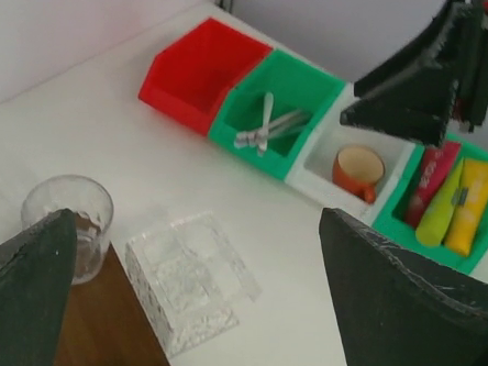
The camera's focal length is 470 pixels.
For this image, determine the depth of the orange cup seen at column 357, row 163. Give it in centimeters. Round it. 61 centimeters
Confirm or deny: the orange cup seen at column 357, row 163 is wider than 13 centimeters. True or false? false
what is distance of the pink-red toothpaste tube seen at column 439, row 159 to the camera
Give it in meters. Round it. 0.62 meters
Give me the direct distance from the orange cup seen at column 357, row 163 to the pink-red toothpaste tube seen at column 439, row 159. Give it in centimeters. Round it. 11 centimeters
